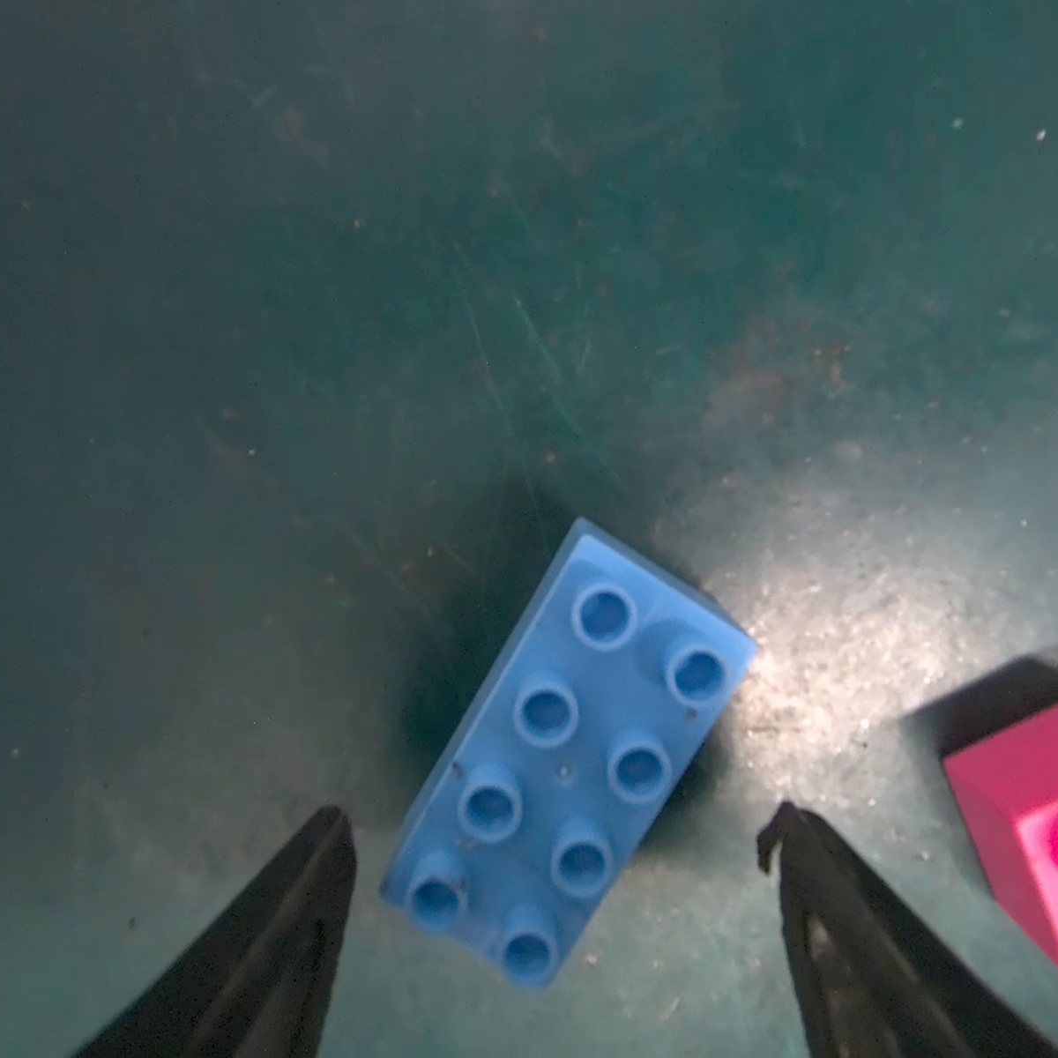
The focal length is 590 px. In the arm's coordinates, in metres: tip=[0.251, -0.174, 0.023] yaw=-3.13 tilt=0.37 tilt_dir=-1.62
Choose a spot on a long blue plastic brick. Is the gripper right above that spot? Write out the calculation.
Long blue plastic brick: pixel (568, 751)
Where the gripper would land: (565, 851)
Gap right in the image: about 0.000 m
Gap up in the image: about 0.019 m
Image right, in the arm's axes = (cos(yaw), sin(yaw)) = (cos(-3.13), sin(-3.13)) = (-1.000, -0.012)
Image up, in the arm's axes = (-sin(yaw), cos(yaw)) = (0.012, -1.000)
Move = gap right * image right + gap up * image up = 0.000 * (-1.000, -0.012) + 0.019 * (0.012, -1.000) = (0.000, -0.019) m
Target = tip + move = (0.251, -0.174) + (0.000, -0.019) = (0.251, -0.193) m
Distance to move = sqrt(0.000^2 + (-0.019)^2) = 0.019 m
Lined up (within 0.02 m)? 0.019 < 0.02, so yes
